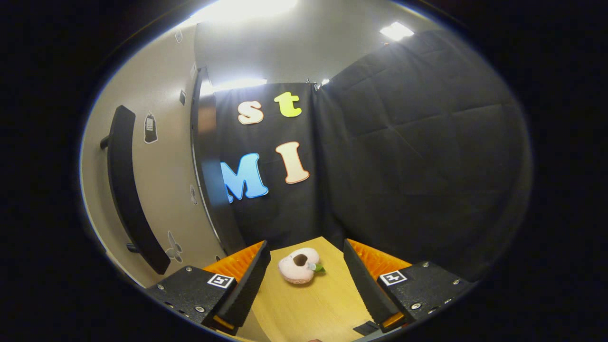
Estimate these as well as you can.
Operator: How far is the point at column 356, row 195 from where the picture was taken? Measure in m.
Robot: About 0.829 m
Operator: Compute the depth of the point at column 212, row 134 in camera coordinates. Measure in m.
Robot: About 0.486 m
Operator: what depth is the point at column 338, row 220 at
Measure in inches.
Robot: About 37.6 in
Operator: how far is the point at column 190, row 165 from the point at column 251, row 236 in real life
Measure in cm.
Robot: About 71.1 cm
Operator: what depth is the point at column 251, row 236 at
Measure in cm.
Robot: About 82.4 cm
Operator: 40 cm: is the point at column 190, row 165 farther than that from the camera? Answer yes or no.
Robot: No
